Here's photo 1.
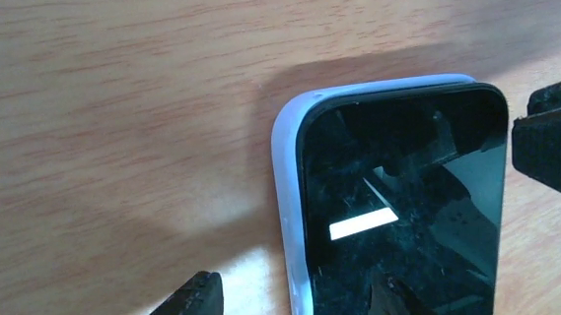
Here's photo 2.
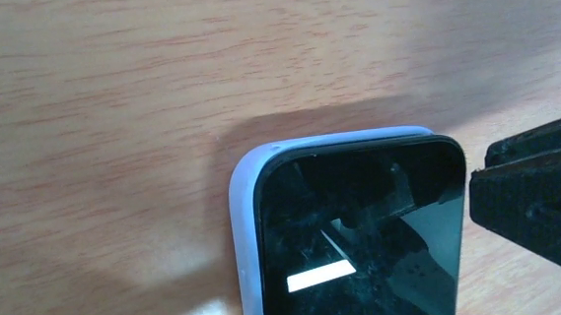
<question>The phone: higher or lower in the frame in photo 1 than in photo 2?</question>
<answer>higher</answer>
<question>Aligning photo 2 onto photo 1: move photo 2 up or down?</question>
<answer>up</answer>
